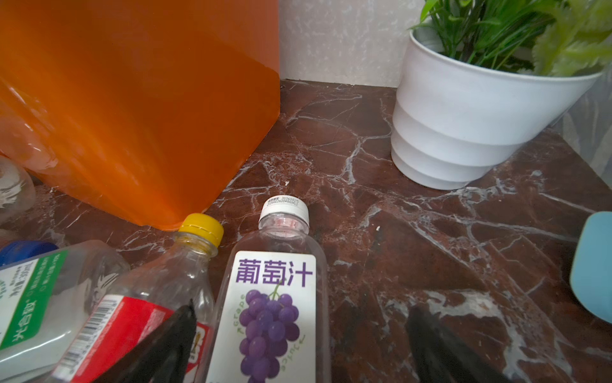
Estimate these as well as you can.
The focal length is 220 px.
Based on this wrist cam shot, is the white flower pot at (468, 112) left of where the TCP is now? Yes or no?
no
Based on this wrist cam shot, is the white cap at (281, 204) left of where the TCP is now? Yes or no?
yes
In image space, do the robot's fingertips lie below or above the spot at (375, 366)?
above
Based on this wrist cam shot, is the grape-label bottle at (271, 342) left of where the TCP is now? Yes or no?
yes
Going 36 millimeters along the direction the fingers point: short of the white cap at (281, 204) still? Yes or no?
yes
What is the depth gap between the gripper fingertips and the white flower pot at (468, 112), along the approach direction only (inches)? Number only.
3.9
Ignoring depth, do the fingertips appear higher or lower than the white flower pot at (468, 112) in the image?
lower
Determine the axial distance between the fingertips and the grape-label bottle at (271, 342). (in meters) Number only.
0.006
